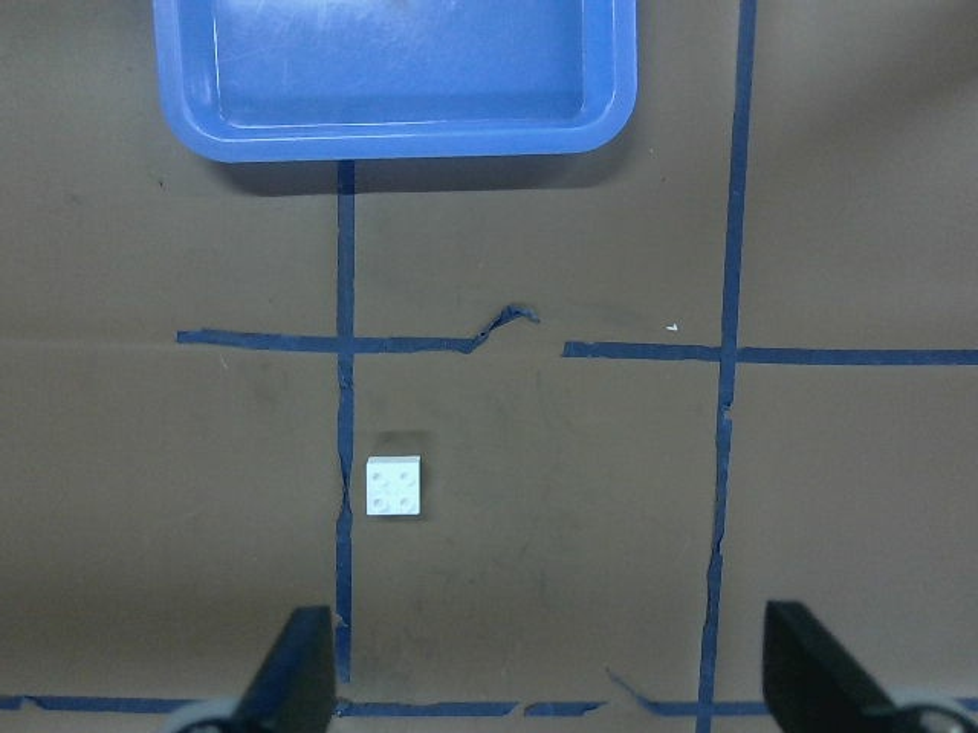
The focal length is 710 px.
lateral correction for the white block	left 7.3 centimetres
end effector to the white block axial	26.4 centimetres
